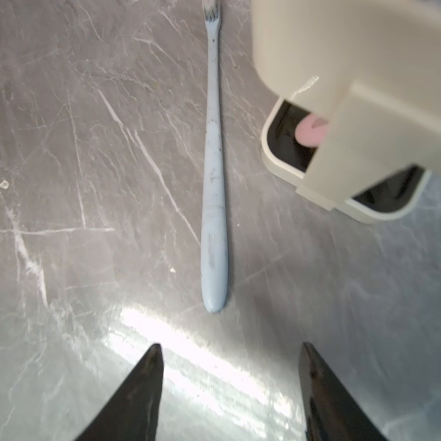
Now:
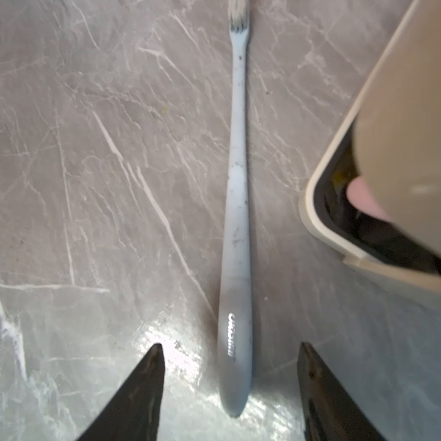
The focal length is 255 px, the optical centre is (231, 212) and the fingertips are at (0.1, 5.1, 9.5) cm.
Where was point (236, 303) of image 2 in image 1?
[213, 225]
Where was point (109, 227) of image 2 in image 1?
[113, 179]
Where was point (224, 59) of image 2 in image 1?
[202, 43]
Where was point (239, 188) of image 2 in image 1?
[214, 139]
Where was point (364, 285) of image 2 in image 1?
[313, 208]
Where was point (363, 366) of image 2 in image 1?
[314, 270]
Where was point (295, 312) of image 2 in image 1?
[261, 233]
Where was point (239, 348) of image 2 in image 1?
[216, 259]
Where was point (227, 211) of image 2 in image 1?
[205, 156]
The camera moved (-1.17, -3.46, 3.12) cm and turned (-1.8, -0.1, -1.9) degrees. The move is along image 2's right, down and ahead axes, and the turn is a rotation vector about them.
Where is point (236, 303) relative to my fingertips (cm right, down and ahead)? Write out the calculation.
Same point in image 1: (213, 225)
Lens distortion: small
With the camera's turn undone = (213, 225) rotated by (1.8, 0.1, 1.9) degrees = (213, 216)
Disparity in y = 216 - 303 = -87 px
Pixels from centre = 216 - 212 = 4 px
Depth = (focal length × move down - pixels from centre × move ahead) / disparity = (255 × (-3.46) - 4 × 3.12) / (-87) = (-882.3 - 12.48) / (-87) = -894.78 / (-87) = 10.3 cm
Right of the camera ≈ 0.2 cm
Down from the camera ≈ 3.4 cm
Offset = (right, down, depth) - fingertips = (0.2, 3.4, 10.3) - (0.1, 5.1, 9.5) = (0.1, -1.7, 0.8) cm
Would closing now pinch that exact spot? maybe
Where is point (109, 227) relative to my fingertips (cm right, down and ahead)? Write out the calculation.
Same point in image 1: (113, 179)
Lens distortion: small
With the camera's turn undone = (113, 179) rotated by (1.8, 0.1, 1.9) degrees = (114, 167)
Disparity in y = 167 - 227 = -60 px
Pixels from centre = 167 - 212 = -45 px
Depth = (focal length × move down - pixels from centre × move ahead) / disparity = (255 × (-3.46) - (-45) × 3.12) / (-60) = (-882.3 - (-140.4)) / (-60) = -741.9 / (-60) = 12.4 cm
Right of the camera = (x - centre x) × depth / focal length = (109 - 231) × 12.4 / 255 = -5.9 cm
Down from the camera = (y - centre y) × depth / focal length = (227 - 212) × 12.4 / 255 = 0.7 cm
Offset = (right, down, depth) - fingertips = (-5.9, 0.7, 12.4) - (0.1, 5.1, 9.5) = (-6.0, -4.4, 2.9) cm
Would closing now pinch that exact spot? no
